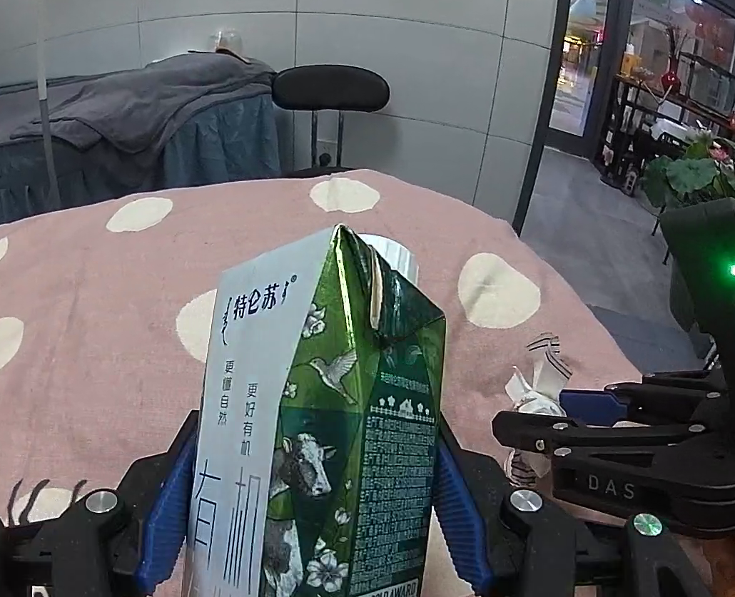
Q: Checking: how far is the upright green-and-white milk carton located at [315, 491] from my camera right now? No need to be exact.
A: Around 7 cm.
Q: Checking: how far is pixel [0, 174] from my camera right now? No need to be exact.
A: Around 71 cm.
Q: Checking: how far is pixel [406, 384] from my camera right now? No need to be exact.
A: Around 9 cm.
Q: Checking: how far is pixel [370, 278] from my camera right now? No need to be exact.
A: Around 8 cm.
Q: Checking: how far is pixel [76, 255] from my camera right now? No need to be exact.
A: Around 32 cm.
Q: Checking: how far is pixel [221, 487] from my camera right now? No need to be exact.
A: Around 7 cm.
